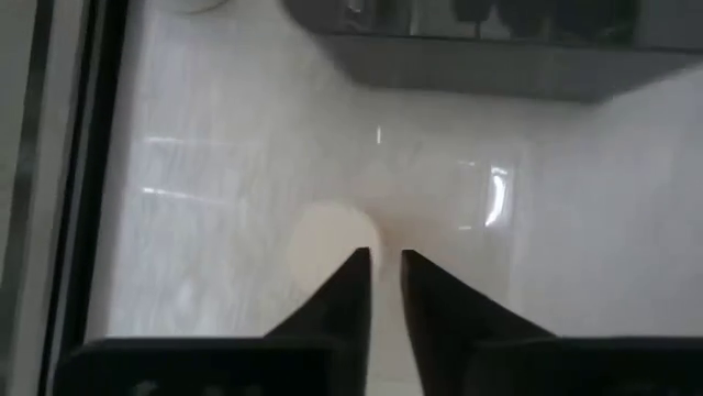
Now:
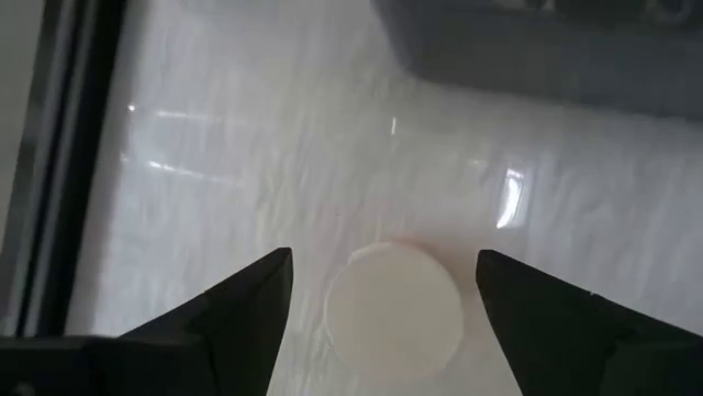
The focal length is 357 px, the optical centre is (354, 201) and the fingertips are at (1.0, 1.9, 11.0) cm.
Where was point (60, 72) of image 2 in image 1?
[72, 108]
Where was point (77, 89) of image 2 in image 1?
[87, 123]
